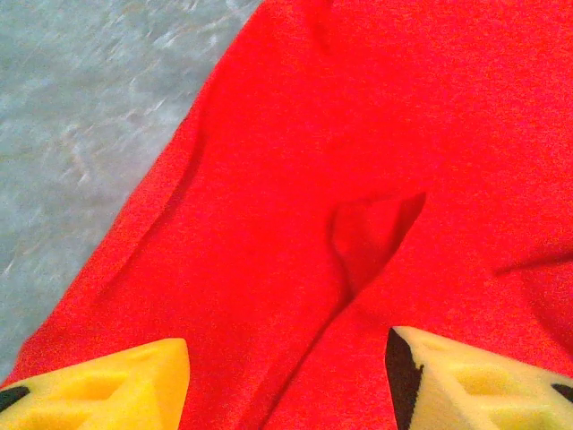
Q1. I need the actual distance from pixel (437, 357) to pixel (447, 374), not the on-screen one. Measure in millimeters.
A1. 6 millimeters

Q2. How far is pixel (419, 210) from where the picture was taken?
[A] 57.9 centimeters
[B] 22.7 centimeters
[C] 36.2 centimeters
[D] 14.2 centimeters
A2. D

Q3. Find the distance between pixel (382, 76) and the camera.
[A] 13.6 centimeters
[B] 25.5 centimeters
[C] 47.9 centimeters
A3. A

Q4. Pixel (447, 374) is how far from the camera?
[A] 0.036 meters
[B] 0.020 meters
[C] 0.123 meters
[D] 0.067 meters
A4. D

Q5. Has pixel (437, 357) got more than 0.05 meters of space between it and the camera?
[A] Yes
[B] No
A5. A

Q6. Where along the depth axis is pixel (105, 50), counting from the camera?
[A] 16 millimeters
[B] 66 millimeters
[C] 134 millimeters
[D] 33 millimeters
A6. C

